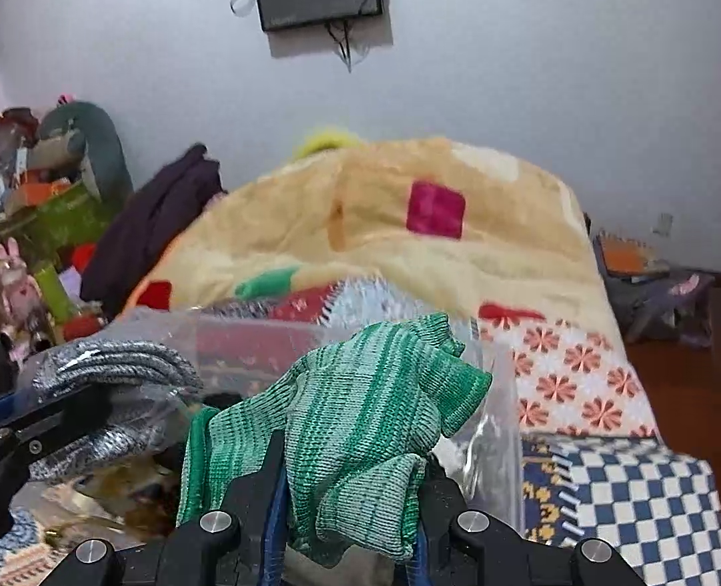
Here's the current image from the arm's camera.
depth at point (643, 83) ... 103.4cm.
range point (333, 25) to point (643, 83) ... 106.2cm.
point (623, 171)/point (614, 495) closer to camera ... Point (614, 495).
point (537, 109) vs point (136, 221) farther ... Point (537, 109).
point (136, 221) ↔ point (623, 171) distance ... 151.4cm.
